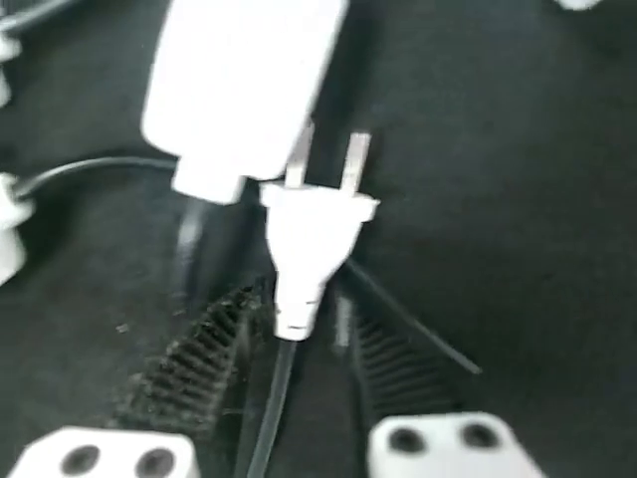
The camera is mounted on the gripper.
Who is nearer to the camera, pixel column 88, row 217 or the white outlet socket seen at column 244, row 84? Answer: white outlet socket seen at column 244, row 84
Give an estimate of the distance between the white outlet socket seen at column 244, row 84 and the white two-prong plug seen at column 311, row 234. I need it in centimeters. Just the number. Answer: 3.3
Check: the white two-prong plug seen at column 311, row 234 nearer than 8 centimetres to camera? Answer: no
So how far is pixel column 69, row 164 from pixel column 396, row 320 (centimeters)? Just the number. Answer: 8.4
Estimate how far from the lens pixel column 69, row 164 is. I need it in centimeters. Just the number. Answer: 10.2
Report the point-to-point distance between pixel column 536, row 348 and pixel column 88, row 217. I need it in centimeters. Just the number. Answer: 11.2
What depth would a depth sensor at the camera report for pixel column 139, row 141 (centimeters)? Just the number. Answer: 10.0
